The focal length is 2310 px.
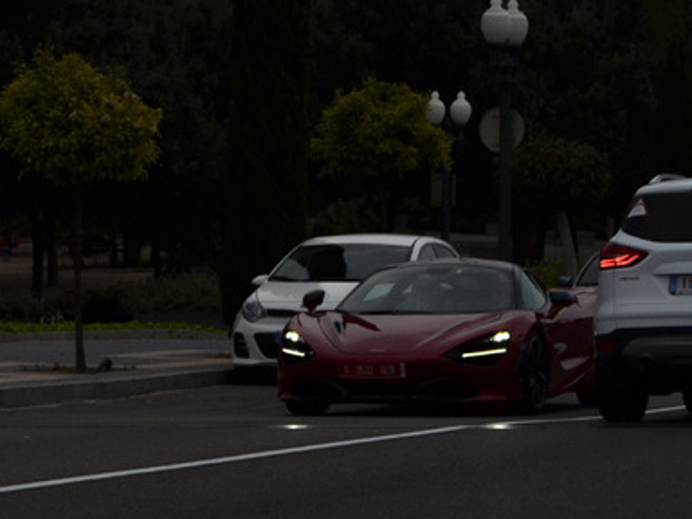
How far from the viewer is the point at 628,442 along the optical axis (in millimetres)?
15114

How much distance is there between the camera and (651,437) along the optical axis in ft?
51.1

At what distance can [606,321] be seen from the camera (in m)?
16.5

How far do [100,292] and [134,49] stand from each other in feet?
62.5

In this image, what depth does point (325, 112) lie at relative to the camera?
4229cm

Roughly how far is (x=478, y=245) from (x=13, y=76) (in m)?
23.0

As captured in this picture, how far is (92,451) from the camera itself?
47.9ft

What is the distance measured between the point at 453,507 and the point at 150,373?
13.2m

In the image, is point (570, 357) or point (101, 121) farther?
point (101, 121)

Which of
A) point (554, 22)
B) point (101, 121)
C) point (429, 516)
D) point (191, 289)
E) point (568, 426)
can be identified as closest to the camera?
point (429, 516)

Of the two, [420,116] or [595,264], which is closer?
[595,264]

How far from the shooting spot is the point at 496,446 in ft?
48.6

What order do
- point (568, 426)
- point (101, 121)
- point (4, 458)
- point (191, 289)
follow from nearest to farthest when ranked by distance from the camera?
point (4, 458) < point (568, 426) < point (101, 121) < point (191, 289)

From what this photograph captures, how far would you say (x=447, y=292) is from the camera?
1939cm

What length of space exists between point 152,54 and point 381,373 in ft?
140

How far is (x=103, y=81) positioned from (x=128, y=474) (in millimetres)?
11817

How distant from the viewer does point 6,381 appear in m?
22.5

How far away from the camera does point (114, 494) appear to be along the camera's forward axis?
1194cm

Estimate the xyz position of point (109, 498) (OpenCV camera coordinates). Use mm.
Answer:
(-1201, 1210, 11761)

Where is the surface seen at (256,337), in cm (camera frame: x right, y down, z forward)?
(-92, 81, 2395)

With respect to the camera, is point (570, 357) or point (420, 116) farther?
point (420, 116)

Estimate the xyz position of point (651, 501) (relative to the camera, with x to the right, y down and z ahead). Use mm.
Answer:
(1502, 1192, 11375)

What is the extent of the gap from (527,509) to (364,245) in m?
14.0
